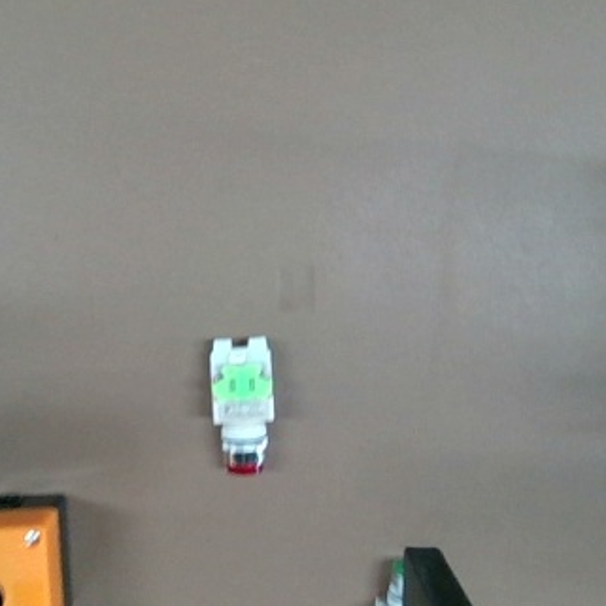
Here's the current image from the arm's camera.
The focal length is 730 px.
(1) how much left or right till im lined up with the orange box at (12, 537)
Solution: Roughly 115mm left.
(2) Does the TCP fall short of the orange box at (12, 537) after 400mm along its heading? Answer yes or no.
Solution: No
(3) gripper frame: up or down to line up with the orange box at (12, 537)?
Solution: The gripper should go down.
